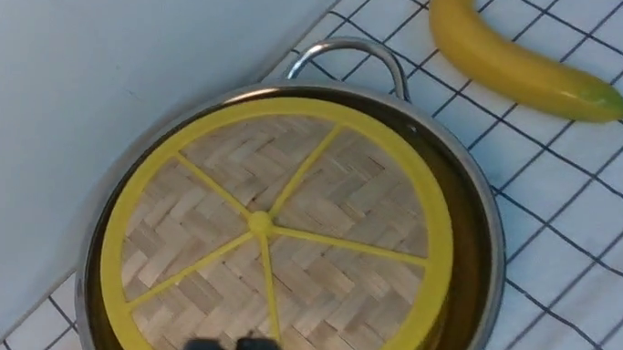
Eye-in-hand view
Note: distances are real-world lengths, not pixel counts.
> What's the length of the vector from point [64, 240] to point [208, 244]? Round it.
13 centimeters
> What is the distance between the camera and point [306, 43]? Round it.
65 centimeters
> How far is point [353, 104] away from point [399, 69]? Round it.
8 centimeters
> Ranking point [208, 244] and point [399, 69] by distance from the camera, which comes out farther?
point [399, 69]
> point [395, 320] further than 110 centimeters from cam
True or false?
false
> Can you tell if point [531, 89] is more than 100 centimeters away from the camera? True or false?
false
